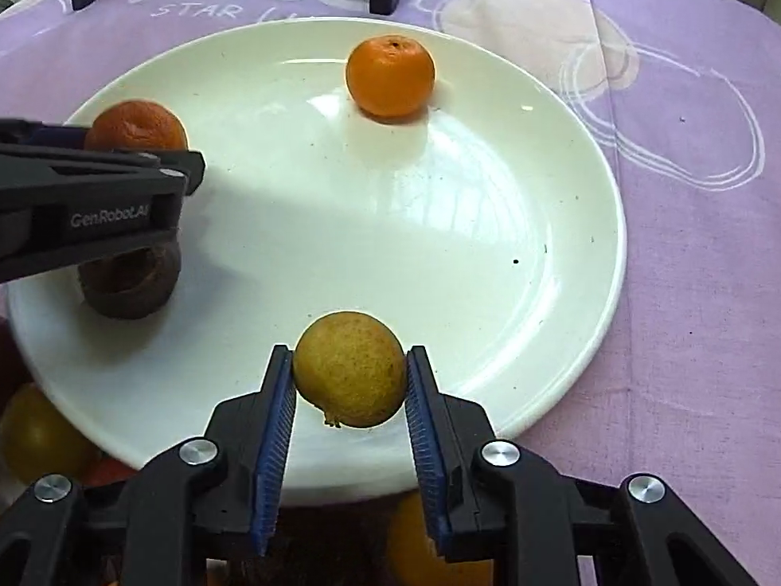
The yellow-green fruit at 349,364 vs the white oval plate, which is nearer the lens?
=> The yellow-green fruit
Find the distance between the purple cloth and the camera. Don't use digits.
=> Twenty-five centimetres
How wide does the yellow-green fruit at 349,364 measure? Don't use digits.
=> Three centimetres
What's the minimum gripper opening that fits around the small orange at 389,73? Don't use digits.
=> Four centimetres
